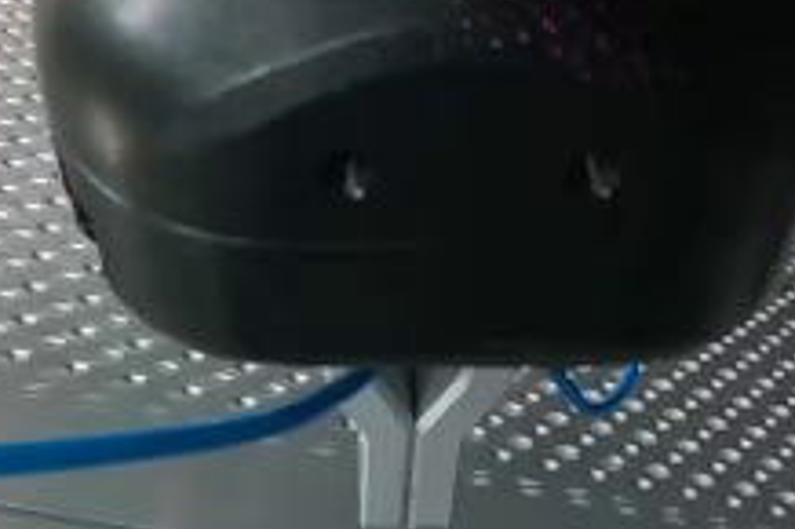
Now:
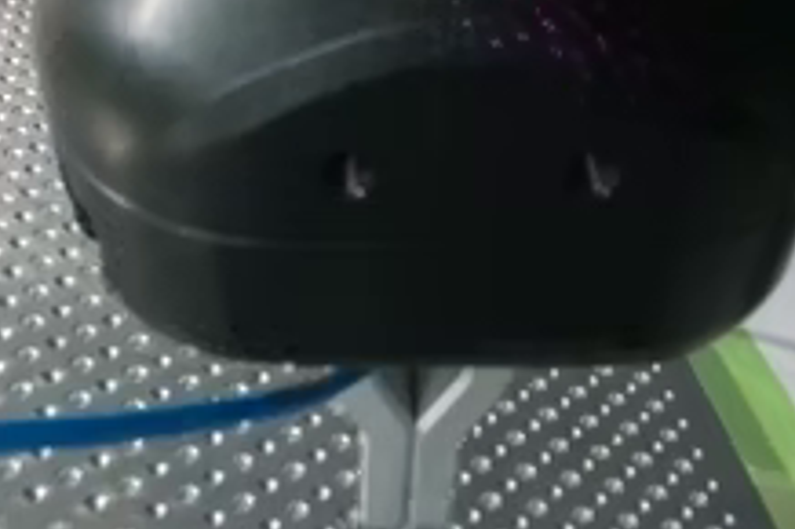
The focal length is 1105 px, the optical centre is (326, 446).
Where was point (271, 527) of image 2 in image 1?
[549, 465]
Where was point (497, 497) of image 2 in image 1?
[734, 453]
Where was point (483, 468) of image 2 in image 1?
[716, 427]
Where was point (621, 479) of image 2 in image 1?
out of view
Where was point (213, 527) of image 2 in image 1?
[503, 461]
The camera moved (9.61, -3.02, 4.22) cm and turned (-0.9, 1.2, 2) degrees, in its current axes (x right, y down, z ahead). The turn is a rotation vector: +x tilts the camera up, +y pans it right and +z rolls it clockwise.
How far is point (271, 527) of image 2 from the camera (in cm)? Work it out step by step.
In image 1: (549, 465)
Lens distortion: small
Without the rotation = (549, 465) rotated by (0.9, -1.2, -2) degrees = (525, 440)
Parallax in x = 525 - 271 = 254 px
Pixels from centre = 525 - 326 = 199 px
Depth = (focal length * move right - pixels from centre * move ahead) / parallax = (1105 * 9.61 - 199 * 4.22) / 254 = (10619.05 - 839.78) / 254 = 9779.27 / 254 = 38.5 cm
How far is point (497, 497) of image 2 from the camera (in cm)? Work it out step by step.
In image 1: (734, 453)
Lens distortion: small
Without the rotation = (734, 453) rotated by (0.9, -1.2, -2) degrees = (708, 422)
Parallax in x = 708 - 497 = 211 px
Pixels from centre = 708 - 326 = 382 px
Depth = (focal length * move right - pixels from centre * move ahead) / parallax = (1105 * 9.61 - 382 * 4.22) / 211 = (10619.05 - 1612.04) / 211 = 9007.01 / 211 = 42.7 cm
